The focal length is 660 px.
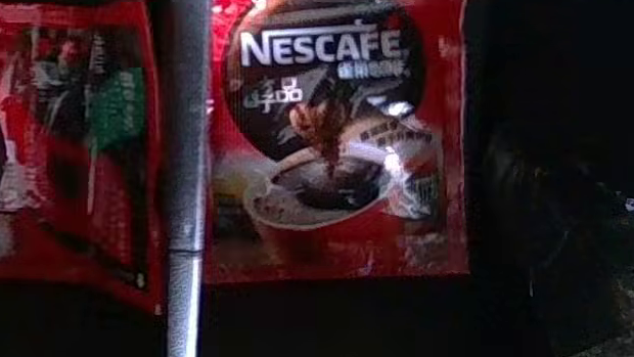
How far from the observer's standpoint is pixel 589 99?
142 millimetres

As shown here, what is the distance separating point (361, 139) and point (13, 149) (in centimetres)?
7.5

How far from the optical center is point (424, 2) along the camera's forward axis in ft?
0.481

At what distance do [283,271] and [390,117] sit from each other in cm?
4.2

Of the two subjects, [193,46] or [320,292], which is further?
[320,292]

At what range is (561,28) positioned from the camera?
0.475 ft

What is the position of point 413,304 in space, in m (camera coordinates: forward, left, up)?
(0.152, -0.020, -0.028)

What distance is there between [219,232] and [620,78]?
8.4 cm

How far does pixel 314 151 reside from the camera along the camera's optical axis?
14.8cm

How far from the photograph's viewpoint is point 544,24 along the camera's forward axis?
0.148 meters

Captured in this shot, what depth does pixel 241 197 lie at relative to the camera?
0.147 m

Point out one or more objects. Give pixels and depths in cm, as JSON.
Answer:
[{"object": "divider", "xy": [184, 113], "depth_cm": 10.0}, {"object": "red Nescafe packet", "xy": [341, 113], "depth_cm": 14.7}]

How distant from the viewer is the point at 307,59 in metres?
0.143

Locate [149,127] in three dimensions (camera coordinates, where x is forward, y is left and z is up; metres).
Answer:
(0.132, 0.034, 0.011)

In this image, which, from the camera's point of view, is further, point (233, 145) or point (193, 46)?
point (233, 145)

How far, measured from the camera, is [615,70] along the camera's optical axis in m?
0.136
